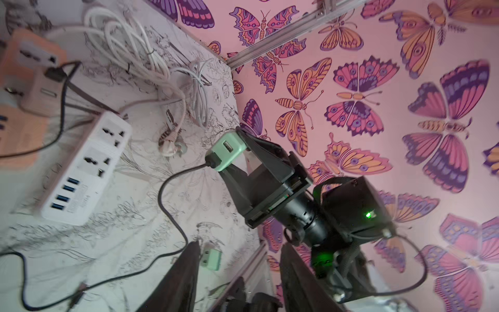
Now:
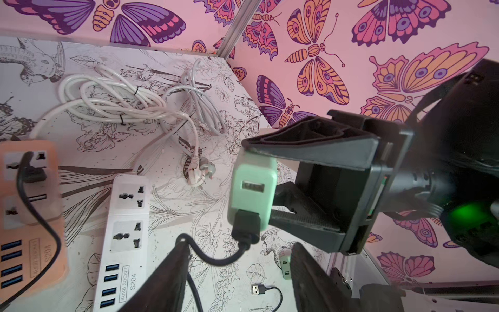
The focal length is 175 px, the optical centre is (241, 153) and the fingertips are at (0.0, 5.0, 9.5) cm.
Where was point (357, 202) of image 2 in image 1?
[267, 196]
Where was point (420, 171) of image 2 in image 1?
[310, 213]
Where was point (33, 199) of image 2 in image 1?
[45, 92]
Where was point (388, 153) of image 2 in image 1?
[297, 185]
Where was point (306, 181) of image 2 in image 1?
[254, 177]
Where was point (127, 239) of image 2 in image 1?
[94, 166]
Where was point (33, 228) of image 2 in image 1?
[23, 114]
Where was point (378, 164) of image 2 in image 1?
[287, 184]
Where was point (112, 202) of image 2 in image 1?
[95, 130]
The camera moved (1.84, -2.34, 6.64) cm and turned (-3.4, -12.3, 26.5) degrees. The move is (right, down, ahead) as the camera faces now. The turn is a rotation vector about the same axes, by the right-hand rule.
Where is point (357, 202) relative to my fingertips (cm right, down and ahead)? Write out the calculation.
In image 1: (267, 196)
Lens distortion: small
Without the rotation = (267, 196) rotated by (3.4, 12.3, -26.5) degrees = (321, 162)
Shift in y = 162 - 202 = -40 px
Pixels from centre = 162 - 153 = 9 px
Depth = (focal length × move down - pixels from centre × move ahead) / shift = (175 × (-2.34) - 9 × 6.64) / (-40) = (-409.5 - 59.76) / (-40) = -469.26 / (-40) = 11.7 cm
Right of the camera ≈ 7.7 cm
Down from the camera ≈ 3.1 cm
From the fingertips = (right, down, depth) - fingertips = (7.7, 3.1, 11.7) - (0.0, 5.0, 9.5) = (7.7, -1.9, 2.2) cm
Between the fingers? no
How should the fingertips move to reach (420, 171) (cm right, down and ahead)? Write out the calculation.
In image 1: (310, 213)
Lens distortion: small
Without the rotation = (310, 213) rotated by (3.4, 12.3, -26.5) degrees = (376, 159)
Shift in x = 376 - 420 = -44 px
Pixels from centre = 376 - 241 = 135 px
Depth = (focal length × move right - pixels from centre × move ahead) / shift = (175 × 1.84 - 135 × 6.64) / (-44) = (322 - 896.4) / (-44) = -574.4 / (-44) = 13.1 cm
Right of the camera = (x - centre x) × depth / focal length = (420 - 241) × 13.1 / 175 = 13.4 cm
Down from the camera = (y - centre y) × depth / focal length = (171 - 153) × 13.1 / 175 = 1.3 cm
From the fingertips = (right, down, depth) - fingertips = (13.4, 1.3, 13.1) - (0.0, 5.0, 9.5) = (13.4, -3.7, 3.6) cm
Between the fingers? no
